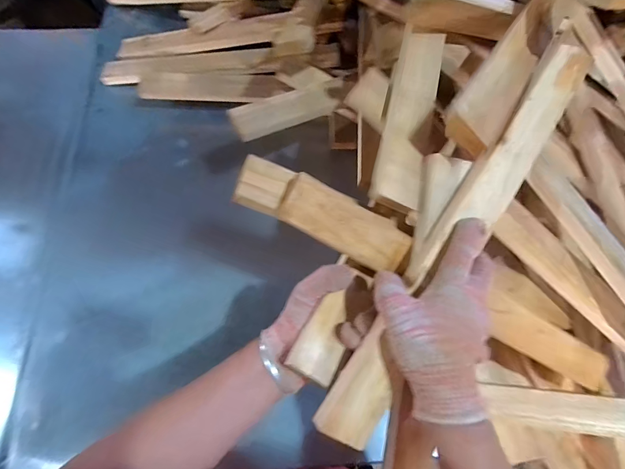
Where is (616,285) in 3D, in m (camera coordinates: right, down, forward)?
(0.393, 0.065, 0.416)

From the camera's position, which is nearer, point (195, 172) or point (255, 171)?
point (255, 171)

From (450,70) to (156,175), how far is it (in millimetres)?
559

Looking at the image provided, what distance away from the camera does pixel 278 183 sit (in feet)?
1.080

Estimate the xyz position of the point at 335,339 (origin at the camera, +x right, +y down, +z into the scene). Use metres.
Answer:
(0.023, 0.106, 0.325)

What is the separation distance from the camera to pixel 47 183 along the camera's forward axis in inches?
25.23

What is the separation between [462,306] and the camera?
0.923 feet

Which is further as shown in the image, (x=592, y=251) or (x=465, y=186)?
(x=592, y=251)

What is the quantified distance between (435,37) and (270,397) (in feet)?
1.531

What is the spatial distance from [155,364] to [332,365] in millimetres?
349

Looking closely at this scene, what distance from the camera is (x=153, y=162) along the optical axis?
661mm

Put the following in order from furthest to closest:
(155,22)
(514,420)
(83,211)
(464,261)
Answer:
(155,22)
(83,211)
(514,420)
(464,261)

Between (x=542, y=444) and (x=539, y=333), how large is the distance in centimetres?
20.2

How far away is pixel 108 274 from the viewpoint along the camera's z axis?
0.584m

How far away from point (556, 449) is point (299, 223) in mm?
538

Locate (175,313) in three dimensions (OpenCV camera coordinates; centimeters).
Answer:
(-23.6, 13.6, 55.4)

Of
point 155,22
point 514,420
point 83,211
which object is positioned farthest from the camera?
point 155,22

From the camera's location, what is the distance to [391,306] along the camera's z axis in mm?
282

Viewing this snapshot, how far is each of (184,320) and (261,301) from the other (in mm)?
131

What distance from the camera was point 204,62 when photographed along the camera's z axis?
2.160 feet

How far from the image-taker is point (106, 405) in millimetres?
502

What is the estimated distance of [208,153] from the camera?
0.655 m

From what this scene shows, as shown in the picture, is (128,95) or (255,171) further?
(128,95)
